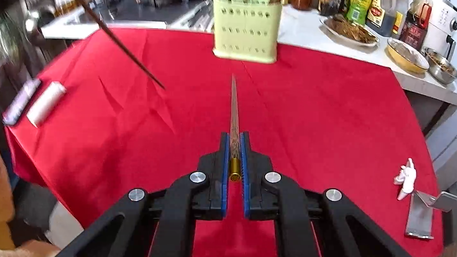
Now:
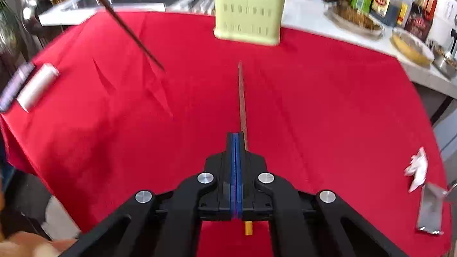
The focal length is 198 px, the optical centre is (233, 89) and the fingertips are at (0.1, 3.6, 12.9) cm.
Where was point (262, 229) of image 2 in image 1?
[256, 232]
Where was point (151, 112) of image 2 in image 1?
[156, 129]
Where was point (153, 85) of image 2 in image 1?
[158, 103]
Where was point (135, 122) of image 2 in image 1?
[141, 139]
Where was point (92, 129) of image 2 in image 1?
[101, 146]
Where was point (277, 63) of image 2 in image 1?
[274, 80]
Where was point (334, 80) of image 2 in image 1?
[327, 96]
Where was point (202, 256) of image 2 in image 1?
out of view
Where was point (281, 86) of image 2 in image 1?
[277, 104]
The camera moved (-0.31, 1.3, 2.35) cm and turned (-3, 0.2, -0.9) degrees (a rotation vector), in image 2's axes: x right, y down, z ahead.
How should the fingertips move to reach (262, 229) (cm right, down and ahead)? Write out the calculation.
Same point in image 1: (256, 232)
Lens distortion: too large to triangulate
Depth ≈ 15.8 cm
Right of the camera ≈ 2.8 cm
Down from the camera ≈ 13.8 cm
Offset = (right, down, depth) - fingertips = (2.8, 13.8, 15.8) - (0.1, 3.6, 12.9) = (2.7, 10.2, 2.9) cm
If I closed now, would that point be between the fingertips? no
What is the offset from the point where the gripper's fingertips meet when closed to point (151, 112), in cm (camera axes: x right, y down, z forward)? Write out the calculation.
Same point in image 1: (156, 129)
Lens distortion: small
Corrected for the turn = (156, 129) rotated by (3, -0.2, 0.9) degrees = (155, 117)
Disparity in y = 117 - 112 = 5 px, too small to triangulate
Depth ≈ 25.9 cm
Right of the camera ≈ -11.5 cm
Down from the camera ≈ 3.2 cm
Offset = (right, down, depth) - fingertips = (-11.5, 3.2, 25.9) - (0.1, 3.6, 12.9) = (-11.6, -0.4, 13.0) cm
If I closed now, would that point be between the fingertips? no
